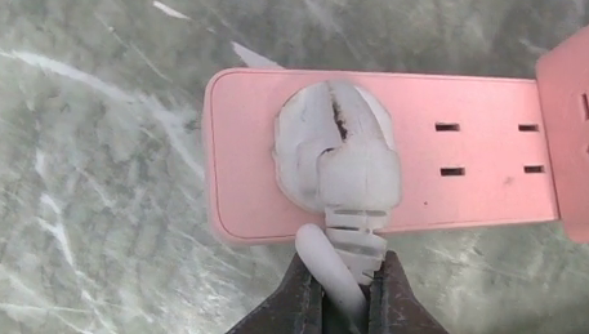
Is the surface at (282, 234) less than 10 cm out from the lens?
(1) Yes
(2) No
2
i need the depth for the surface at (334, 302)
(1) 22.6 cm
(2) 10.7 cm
2
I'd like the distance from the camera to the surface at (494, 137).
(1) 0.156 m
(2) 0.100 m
1
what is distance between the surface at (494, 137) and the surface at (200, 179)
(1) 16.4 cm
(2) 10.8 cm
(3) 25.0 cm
2
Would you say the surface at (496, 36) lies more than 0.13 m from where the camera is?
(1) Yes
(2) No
1
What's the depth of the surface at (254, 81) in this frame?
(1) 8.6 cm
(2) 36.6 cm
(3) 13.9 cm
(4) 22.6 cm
3
